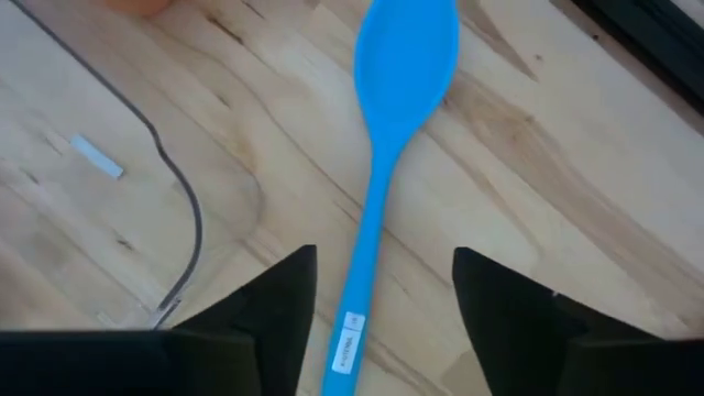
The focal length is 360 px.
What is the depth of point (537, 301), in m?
0.068
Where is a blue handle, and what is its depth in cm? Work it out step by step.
Position in the image: (345, 350)
Opposite edges: (347, 273), (374, 278)
Size in the image = √((374 - 347)² + (278 - 273)²) = 27 px
Actual size ≈ 1.7 cm
Distance from the camera = focal length × actual size / size in the image = 360 × 1.7 / 27 = 22.7 cm
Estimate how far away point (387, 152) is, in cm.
21.1
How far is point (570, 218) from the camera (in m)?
0.222
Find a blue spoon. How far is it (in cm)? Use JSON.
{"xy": [409, 34], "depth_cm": 20.6}
